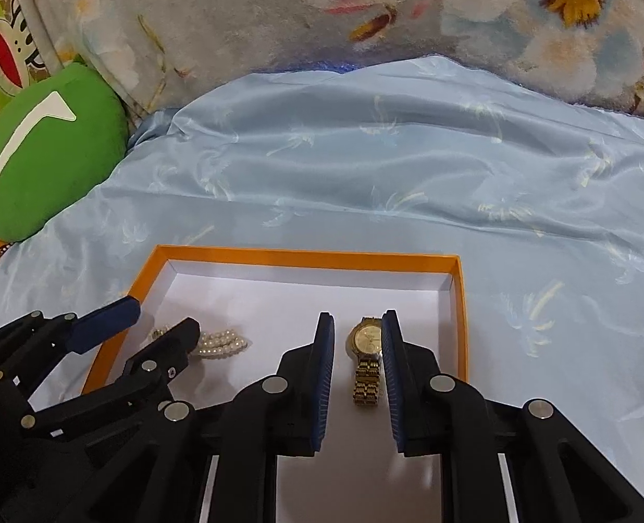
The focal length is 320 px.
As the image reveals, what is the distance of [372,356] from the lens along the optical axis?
15.9 cm

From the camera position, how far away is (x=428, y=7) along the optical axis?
21.5cm

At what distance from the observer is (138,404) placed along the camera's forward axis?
0.097 meters

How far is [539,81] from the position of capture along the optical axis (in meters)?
0.226

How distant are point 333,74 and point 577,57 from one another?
0.785 feet

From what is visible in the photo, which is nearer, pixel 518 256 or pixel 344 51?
pixel 518 256

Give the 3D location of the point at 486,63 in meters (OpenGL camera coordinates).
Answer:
(0.156, 0.192, -0.240)

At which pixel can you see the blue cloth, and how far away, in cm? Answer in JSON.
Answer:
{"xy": [564, 233], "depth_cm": 17.6}

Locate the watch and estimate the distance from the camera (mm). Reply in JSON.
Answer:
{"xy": [367, 360], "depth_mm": 159}

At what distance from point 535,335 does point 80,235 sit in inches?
17.74

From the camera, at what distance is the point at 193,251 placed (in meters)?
0.215

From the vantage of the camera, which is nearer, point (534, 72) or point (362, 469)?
point (362, 469)

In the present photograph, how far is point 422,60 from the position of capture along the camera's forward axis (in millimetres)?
236

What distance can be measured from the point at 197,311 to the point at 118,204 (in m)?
0.212

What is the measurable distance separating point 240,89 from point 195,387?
0.300 metres

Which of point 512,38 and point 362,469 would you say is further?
point 512,38

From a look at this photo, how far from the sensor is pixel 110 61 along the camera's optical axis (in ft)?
1.138

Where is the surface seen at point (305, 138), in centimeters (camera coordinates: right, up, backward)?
(-1.7, 11.2, -28.0)

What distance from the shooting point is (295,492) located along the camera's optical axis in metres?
0.126
